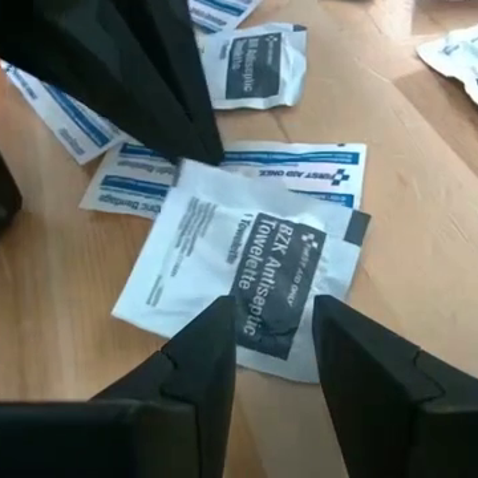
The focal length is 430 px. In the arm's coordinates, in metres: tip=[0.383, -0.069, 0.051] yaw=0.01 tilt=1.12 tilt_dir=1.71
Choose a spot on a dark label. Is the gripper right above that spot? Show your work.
Dark label: pixel (248, 266)
Spot straight below the gripper: (282, 330)
Offset right in the image ≈ -0.008 m
Offset up in the image ≈ 0.021 m
Image right, in the arm's axes = (cos(yaw), sin(yaw)) = (cos(0.01), sin(0.01)) = (1.000, 0.010)
Image up, in the arm's axes = (-sin(yaw), cos(yaw)) = (-0.010, 1.000)
Move = offset right × image right + offset up × image up = -0.008 × (1.000, 0.010) + 0.021 × (-0.010, 1.000) = (-0.008, 0.021) m
New position = tip + move = (0.383, -0.069) + (-0.008, 0.021) = (0.375, -0.048) m
Distance to move = √((-0.008)² + 0.021²) = 0.022 m
Lined up (within 0.02 m)? 0.022 ≥ 0.02, so no
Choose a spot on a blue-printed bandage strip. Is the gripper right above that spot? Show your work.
Blue-printed bandage strip: pixel (290, 162)
Spot straight below the gripper: (282, 330)
Offset right in the image ≈ 0.009 m
Offset up in the image ≈ 0.057 m
Image right, in the arm's axes = (cos(yaw), sin(yaw)) = (cos(0.01), sin(0.01)) = (1.000, 0.010)
Image up, in the arm's axes = (-sin(yaw), cos(yaw)) = (-0.010, 1.000)
Move = offset right × image right + offset up × image up = 0.009 × (1.000, 0.010) + 0.057 × (-0.010, 1.000) = (0.008, 0.057) m
New position = tip + move = (0.383, -0.069) + (0.008, 0.057) = (0.391, -0.012) m
Distance to move = √(0.008² + 0.057²) = 0.058 m
Lined up (within 0.02 m)? 0.058 ≥ 0.02, so no
